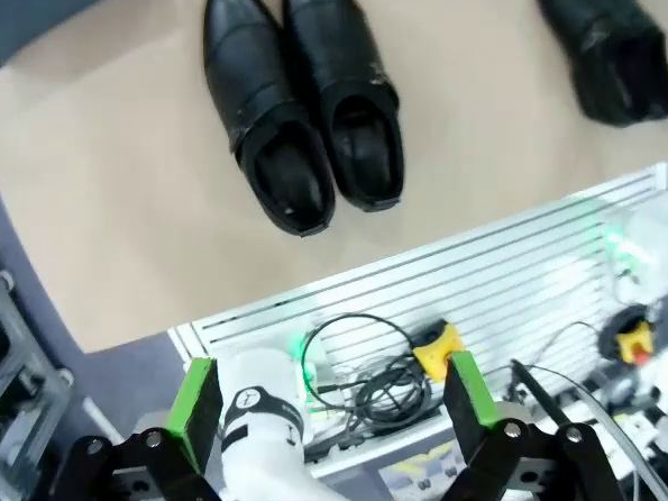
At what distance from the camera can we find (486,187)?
474 mm

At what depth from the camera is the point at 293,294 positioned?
64.3 cm

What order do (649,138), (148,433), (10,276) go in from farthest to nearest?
(10,276) → (649,138) → (148,433)

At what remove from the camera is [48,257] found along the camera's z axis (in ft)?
1.397

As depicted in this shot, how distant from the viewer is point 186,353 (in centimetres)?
65.6

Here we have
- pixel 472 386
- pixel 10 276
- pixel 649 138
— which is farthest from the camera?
pixel 10 276

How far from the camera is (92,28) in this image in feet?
1.125

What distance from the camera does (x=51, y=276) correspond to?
434 millimetres

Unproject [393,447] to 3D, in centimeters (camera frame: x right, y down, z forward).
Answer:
(11.6, 38.5, 72.8)

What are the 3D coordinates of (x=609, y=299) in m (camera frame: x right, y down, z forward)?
(0.600, 0.106, 0.744)

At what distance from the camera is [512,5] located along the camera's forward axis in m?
0.397

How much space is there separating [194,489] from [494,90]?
1.587 ft

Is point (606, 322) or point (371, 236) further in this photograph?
point (606, 322)

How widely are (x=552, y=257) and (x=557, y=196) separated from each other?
0.246m

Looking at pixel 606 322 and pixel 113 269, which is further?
pixel 606 322

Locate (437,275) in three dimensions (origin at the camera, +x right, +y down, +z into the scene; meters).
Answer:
(0.174, 0.043, 0.671)

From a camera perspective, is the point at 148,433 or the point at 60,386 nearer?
the point at 148,433

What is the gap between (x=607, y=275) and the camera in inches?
28.26

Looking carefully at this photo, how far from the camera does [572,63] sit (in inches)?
16.77

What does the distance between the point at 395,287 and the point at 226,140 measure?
0.377 metres

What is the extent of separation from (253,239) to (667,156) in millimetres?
660

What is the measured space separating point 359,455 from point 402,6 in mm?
742

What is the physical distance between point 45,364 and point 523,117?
5.828ft
